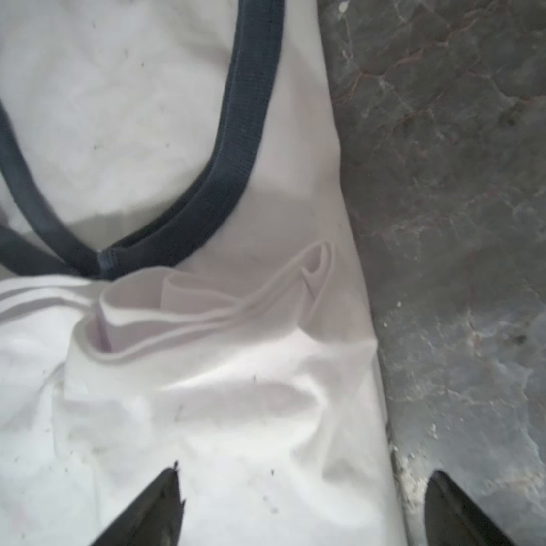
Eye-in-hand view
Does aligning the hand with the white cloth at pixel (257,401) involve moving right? Nope.
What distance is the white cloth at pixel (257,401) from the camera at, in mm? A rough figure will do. 131
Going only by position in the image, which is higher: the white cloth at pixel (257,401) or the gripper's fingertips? The white cloth at pixel (257,401).
